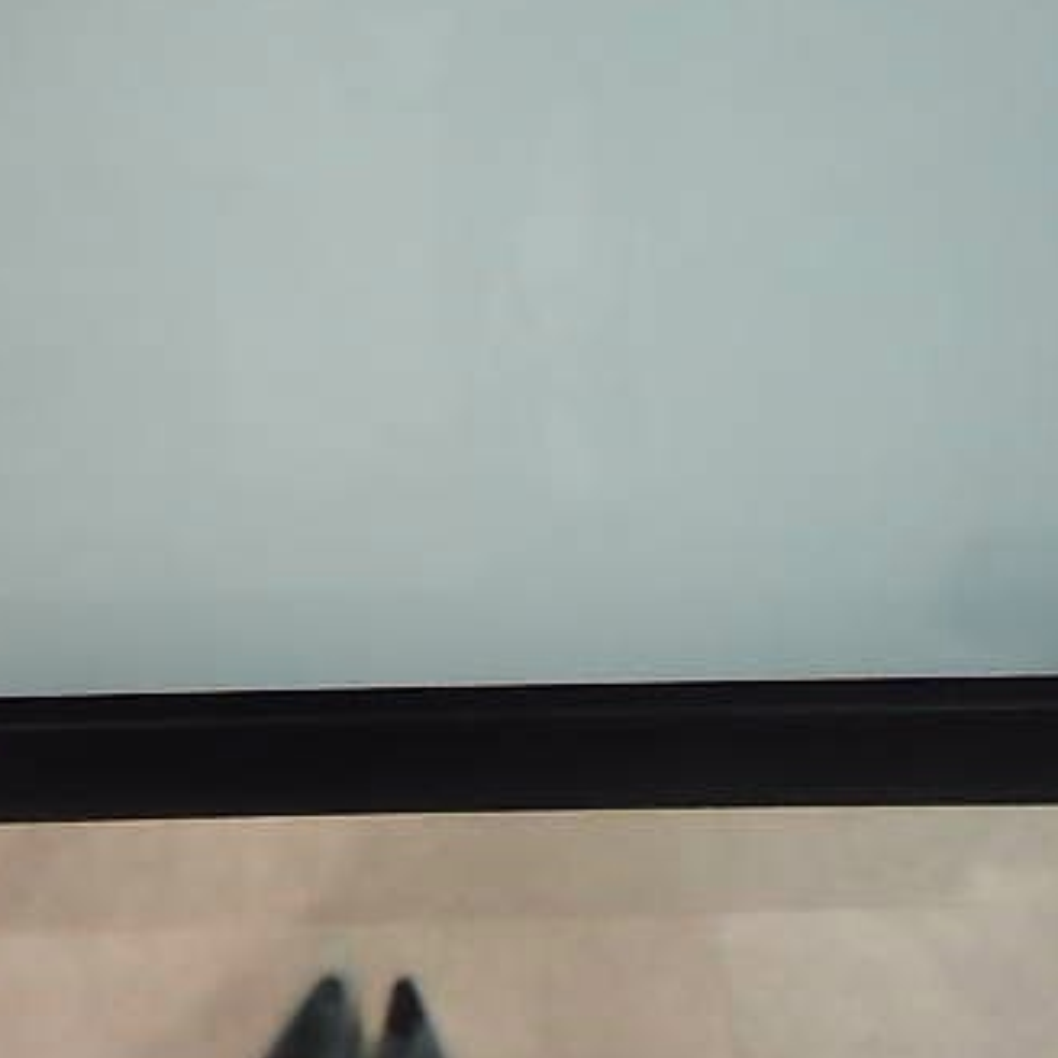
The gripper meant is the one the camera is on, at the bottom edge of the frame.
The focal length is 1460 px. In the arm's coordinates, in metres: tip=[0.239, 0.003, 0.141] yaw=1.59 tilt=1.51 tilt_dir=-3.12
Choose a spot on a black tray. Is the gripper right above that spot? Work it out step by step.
Black tray: pixel (669, 753)
Going straight down, the gripper lands: below the image
Gap right in the image: about 0.044 m
Gap up in the image: about 0.251 m
Image right, in the arm's axes = (cos(yaw), sin(yaw)) = (cos(1.59), sin(1.59)) = (-0.019, 1.000)
Image up, in the arm's axes = (-sin(yaw), cos(yaw)) = (-1.000, -0.019)
Move = gap right * image right + gap up * image up = 0.044 * (-0.019, 1.000) + 0.251 * (-1.000, -0.019) = (-0.252, 0.039) m
Goal = tip + move = (0.239, 0.003) + (-0.252, 0.039) = (-0.013, 0.042) m
Distance to move = sqrt((-0.252)^2 + 0.039^2) = 0.255 m
Lined up (within 0.02 m)? 0.255 >= 0.02, so no
